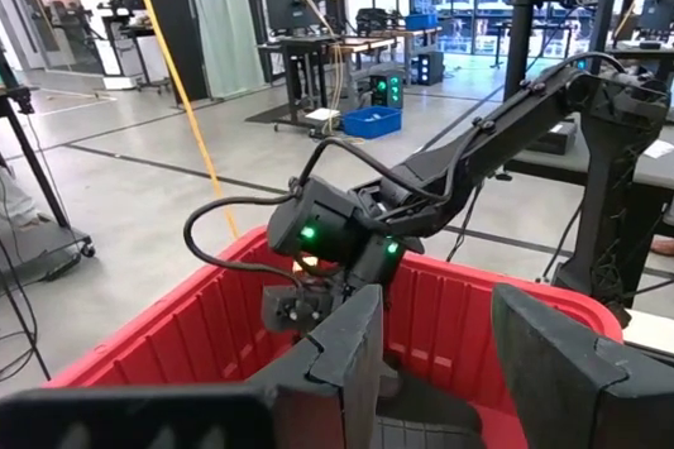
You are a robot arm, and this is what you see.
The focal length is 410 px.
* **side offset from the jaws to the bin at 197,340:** 230 mm to the left
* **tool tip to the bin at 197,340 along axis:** 275 mm
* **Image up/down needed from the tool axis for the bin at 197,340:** down
